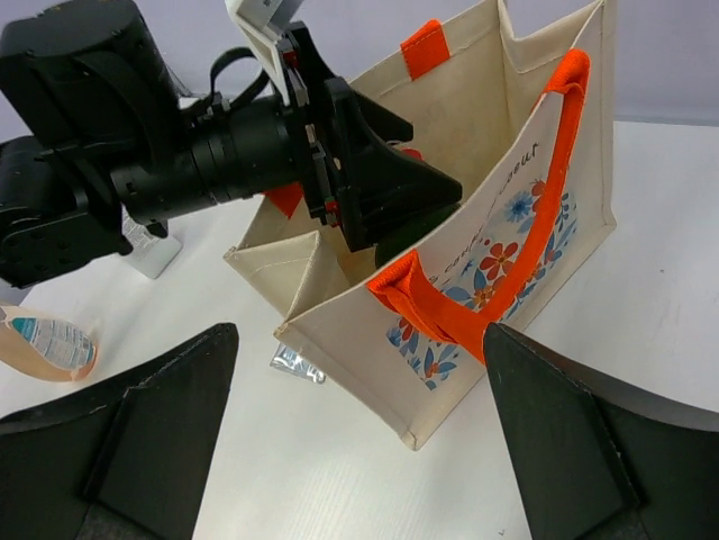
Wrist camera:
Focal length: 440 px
closest to lens, the bag at (482,281) or point (421,511): The bag at (482,281)
point (411,59) distance from viewpoint: 15 inches
deeper object, point (15,386) vs point (306,47): Point (15,386)
farther item, point (169,342) vs point (285,417): Point (169,342)
point (531,332) depth (from camera): 19 inches
point (169,342) / the bag at (482,281) distance: 19 inches
